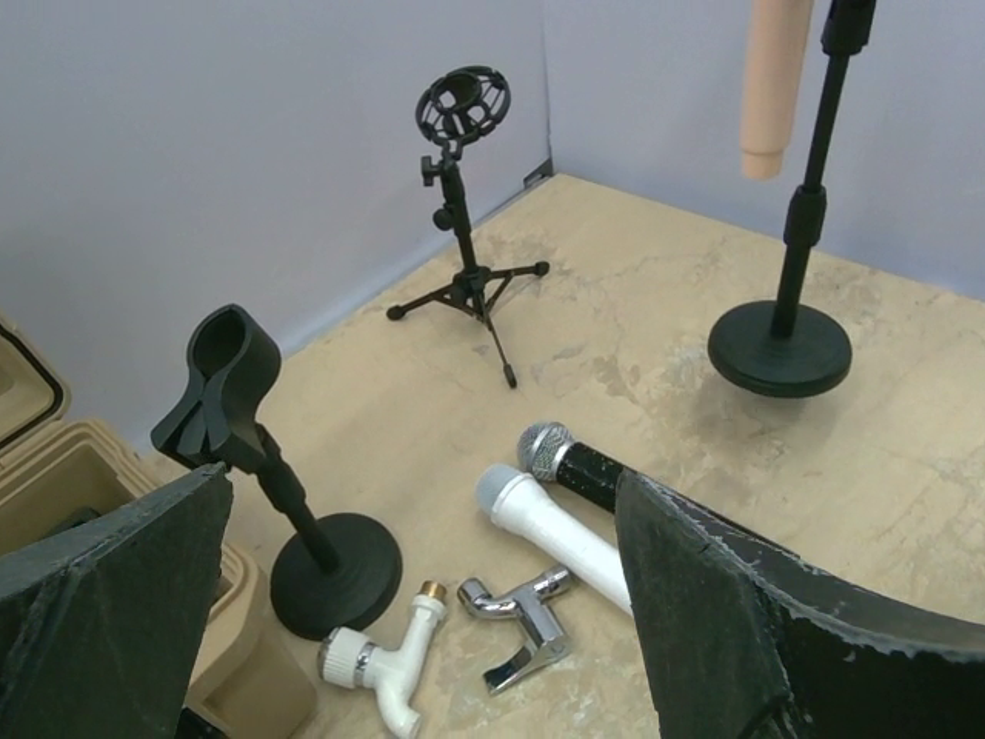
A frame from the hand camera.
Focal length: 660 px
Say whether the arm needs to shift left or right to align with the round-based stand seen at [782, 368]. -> right
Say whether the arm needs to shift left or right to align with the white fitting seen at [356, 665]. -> left
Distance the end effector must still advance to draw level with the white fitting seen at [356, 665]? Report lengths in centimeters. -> approx. 7.4 cm
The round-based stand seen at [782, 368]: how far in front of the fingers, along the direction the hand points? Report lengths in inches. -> approx. 10.4 in
